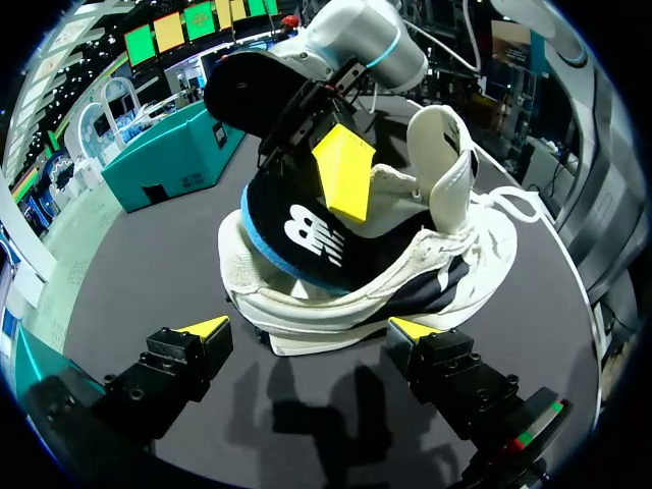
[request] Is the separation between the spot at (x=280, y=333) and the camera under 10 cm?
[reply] No.
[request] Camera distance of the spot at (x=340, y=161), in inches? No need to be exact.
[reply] 4 in.
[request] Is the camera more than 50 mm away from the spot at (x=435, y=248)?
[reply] Yes.
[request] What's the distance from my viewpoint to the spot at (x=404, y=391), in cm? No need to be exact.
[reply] 14 cm.
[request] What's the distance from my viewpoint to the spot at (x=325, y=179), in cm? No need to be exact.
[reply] 9 cm.
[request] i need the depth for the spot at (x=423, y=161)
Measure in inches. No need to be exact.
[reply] 5 in.
